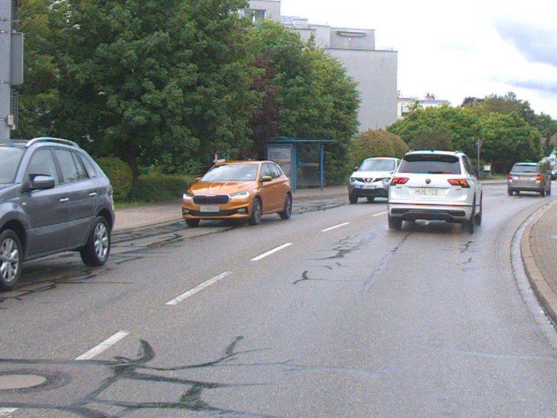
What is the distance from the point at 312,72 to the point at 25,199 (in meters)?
38.6

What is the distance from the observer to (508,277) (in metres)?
13.3

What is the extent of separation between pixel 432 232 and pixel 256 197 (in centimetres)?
431

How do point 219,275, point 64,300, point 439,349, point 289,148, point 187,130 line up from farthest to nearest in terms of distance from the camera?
point 289,148 > point 187,130 > point 219,275 > point 64,300 > point 439,349

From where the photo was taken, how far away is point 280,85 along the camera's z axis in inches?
1891

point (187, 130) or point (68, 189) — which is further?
point (187, 130)

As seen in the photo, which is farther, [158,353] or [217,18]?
[217,18]

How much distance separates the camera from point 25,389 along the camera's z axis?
21.6ft

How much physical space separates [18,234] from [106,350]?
413cm

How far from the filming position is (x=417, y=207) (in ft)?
65.6

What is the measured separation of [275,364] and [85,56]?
26.1 m

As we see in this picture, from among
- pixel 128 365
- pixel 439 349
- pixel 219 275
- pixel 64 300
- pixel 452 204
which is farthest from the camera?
pixel 452 204

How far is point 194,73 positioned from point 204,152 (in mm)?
2915

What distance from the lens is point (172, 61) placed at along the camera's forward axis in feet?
107

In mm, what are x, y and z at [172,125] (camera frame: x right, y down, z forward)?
(-3387, -2522, 31659)

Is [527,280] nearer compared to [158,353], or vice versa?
[158,353]

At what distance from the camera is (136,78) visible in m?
31.9

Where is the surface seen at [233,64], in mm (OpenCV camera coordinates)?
(-1538, -4705, 33882)

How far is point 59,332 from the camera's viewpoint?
28.8 feet

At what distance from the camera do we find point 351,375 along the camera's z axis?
720 centimetres

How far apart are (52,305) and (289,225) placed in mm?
12565

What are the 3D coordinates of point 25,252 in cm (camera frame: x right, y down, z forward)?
(-296, 49, 1179)

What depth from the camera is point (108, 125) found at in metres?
33.3
